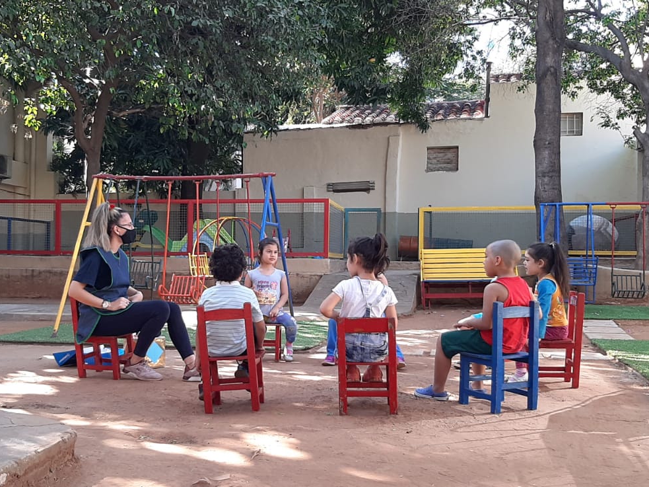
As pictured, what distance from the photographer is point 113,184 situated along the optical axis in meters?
22.8

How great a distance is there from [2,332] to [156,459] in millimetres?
7358

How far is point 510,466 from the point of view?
397 centimetres

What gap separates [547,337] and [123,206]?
1316 centimetres

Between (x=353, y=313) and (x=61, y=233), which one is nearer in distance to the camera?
(x=353, y=313)

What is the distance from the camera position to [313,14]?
50.0 ft

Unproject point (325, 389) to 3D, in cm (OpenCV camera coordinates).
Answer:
(1, 111, 598)

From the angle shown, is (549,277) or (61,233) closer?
(549,277)

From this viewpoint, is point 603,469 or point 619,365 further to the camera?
point 619,365

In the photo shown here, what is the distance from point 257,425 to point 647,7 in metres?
14.7

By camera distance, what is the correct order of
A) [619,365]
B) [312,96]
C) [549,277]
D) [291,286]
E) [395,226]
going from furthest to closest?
1. [312,96]
2. [395,226]
3. [291,286]
4. [619,365]
5. [549,277]

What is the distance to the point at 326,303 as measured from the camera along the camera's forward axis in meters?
5.21

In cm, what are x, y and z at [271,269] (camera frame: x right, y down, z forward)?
(-52, 25, 765)

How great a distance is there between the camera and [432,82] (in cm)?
2063

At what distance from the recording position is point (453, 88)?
36958 millimetres

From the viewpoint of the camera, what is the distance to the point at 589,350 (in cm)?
911

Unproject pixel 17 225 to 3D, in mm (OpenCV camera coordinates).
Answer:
(-6648, -386, 16633)

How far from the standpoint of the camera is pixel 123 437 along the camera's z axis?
4317 millimetres

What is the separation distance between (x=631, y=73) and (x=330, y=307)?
1272 cm

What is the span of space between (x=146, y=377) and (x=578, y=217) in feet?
55.8

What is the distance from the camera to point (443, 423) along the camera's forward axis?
4.88m

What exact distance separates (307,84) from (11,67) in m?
6.28

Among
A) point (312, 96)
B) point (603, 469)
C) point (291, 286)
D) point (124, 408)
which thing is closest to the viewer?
point (603, 469)
